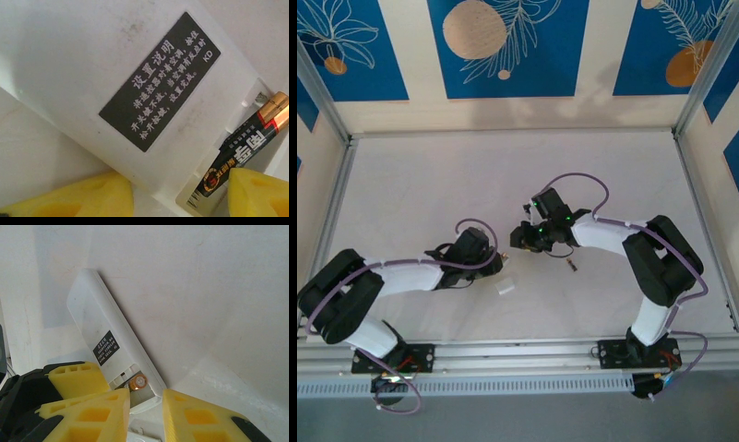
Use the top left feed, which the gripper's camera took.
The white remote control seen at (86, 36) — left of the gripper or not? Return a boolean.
true
